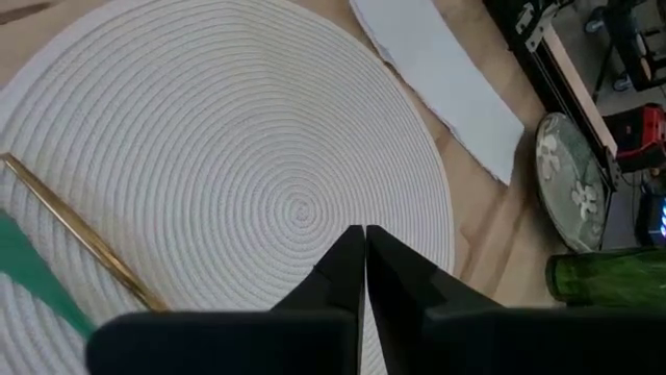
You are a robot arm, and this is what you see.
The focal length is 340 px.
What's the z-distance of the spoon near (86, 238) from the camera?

187 millimeters.

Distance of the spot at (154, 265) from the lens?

204 millimeters.

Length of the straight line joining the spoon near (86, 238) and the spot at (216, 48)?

157 millimeters.

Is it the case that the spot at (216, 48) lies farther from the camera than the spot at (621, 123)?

Nope.

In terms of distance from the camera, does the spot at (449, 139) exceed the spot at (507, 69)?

Nope.

